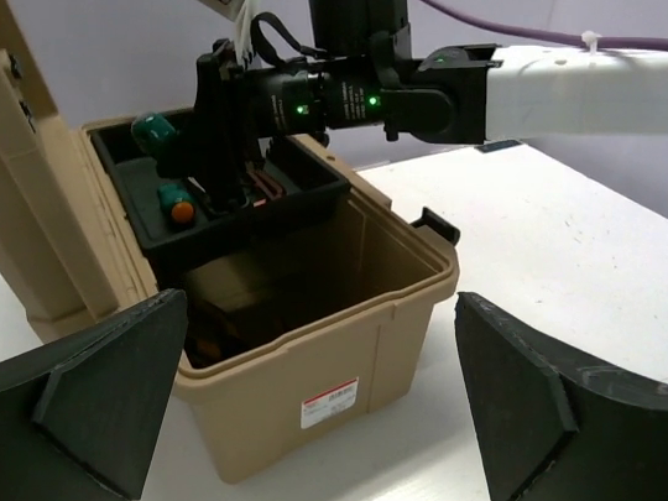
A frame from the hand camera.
1. Point <400, 163> or point <197, 360>: which one is nearer the camera?
Point <197, 360>
2. Point <431, 366> or point <26, 234>, farther from camera?
Point <431, 366>
3. Please compute the straight-line distance between point <400, 163> and point <37, 14>. A rough figure will do.
60 centimetres
4. Is the camera closer to point <37, 14> than to point <424, 307>? Answer yes or no.
No
